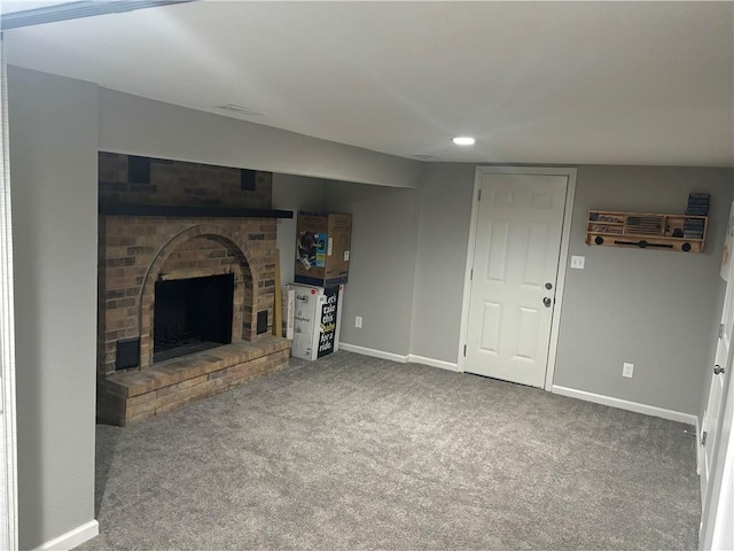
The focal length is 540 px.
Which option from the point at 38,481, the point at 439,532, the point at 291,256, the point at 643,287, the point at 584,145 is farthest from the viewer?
the point at 291,256

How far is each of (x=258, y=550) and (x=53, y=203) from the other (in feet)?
5.73

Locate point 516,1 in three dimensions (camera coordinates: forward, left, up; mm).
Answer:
(1136, -313, 572)

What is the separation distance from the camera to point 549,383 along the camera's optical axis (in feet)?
15.8

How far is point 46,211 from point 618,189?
4.04 meters

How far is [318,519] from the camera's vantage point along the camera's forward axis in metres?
2.74

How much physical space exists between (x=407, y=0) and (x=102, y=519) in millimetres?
2664

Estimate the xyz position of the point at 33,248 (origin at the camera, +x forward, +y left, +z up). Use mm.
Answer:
(2162, 1326, 107)

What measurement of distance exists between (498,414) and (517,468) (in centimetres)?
86

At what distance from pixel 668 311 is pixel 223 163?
3.55m

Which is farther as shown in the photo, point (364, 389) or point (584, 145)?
point (364, 389)

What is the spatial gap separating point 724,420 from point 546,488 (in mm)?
1202

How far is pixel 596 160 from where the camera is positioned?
4.07 metres

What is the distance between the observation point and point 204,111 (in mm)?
2865

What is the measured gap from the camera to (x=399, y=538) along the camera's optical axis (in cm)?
263

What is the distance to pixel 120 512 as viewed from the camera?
269cm

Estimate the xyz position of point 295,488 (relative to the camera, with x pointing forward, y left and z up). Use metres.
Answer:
(3.00, 0.40, -1.18)

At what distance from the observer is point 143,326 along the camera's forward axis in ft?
12.7

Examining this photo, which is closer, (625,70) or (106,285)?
(625,70)

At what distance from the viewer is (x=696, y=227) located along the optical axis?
408 centimetres

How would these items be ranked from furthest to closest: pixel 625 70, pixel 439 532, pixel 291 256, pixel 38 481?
pixel 291 256
pixel 439 532
pixel 38 481
pixel 625 70

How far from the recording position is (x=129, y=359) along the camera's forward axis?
3.82m

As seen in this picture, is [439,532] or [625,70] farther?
[439,532]
